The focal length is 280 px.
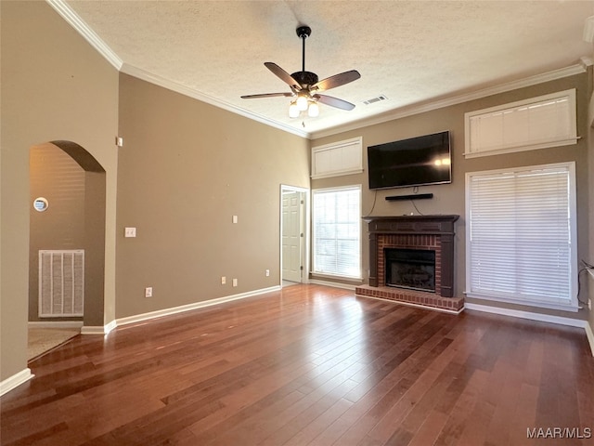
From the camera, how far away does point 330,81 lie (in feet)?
9.09

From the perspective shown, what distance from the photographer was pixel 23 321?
2314 mm

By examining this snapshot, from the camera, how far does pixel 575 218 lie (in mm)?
3605

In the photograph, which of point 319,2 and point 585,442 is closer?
point 585,442

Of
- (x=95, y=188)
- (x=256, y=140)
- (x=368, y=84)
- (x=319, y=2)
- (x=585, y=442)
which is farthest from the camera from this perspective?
(x=256, y=140)

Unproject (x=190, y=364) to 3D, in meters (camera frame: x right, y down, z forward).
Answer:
(-1.00, 1.33, 2.64)

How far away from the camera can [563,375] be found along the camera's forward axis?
2.44 meters

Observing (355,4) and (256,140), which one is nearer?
(355,4)

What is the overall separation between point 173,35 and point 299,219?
14.2 ft

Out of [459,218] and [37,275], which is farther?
[459,218]

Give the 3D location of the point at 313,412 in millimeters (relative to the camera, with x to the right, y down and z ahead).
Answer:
(113, 1308, 1947)

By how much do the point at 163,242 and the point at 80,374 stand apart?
6.32 ft

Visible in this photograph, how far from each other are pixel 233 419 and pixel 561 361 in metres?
3.07

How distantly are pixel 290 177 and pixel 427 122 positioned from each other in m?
2.79

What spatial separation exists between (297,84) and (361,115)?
290 centimetres

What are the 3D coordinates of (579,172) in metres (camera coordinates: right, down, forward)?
(3.64, -0.65, 3.62)

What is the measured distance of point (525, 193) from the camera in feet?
13.1

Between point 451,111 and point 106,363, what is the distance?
18.9 ft

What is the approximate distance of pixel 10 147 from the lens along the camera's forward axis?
2.20m

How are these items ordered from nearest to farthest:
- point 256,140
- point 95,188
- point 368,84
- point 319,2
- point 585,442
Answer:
1. point 585,442
2. point 319,2
3. point 95,188
4. point 368,84
5. point 256,140

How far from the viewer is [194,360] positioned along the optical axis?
2734 mm

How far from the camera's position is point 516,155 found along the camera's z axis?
4.06m

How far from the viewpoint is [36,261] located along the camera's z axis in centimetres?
356
